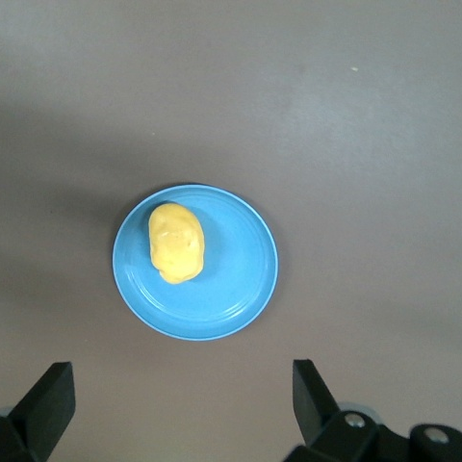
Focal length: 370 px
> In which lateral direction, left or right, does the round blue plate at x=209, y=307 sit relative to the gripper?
Right.
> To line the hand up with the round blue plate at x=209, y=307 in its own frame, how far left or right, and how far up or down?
Right 0.015 metres; down 0.071 metres.
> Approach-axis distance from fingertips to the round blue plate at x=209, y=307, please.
0.304 metres.
